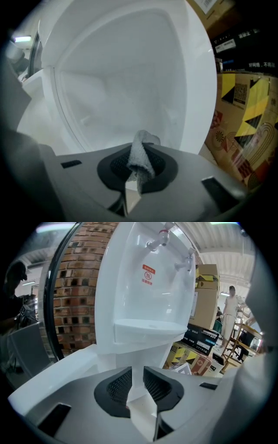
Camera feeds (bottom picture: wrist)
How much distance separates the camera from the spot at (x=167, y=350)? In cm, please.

29.1 cm.

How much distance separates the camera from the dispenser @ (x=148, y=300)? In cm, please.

14.3 cm.

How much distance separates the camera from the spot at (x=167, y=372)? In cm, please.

7.8 cm.

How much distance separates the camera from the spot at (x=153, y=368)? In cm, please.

9.2 cm.

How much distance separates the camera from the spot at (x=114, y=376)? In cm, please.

7.0 cm.

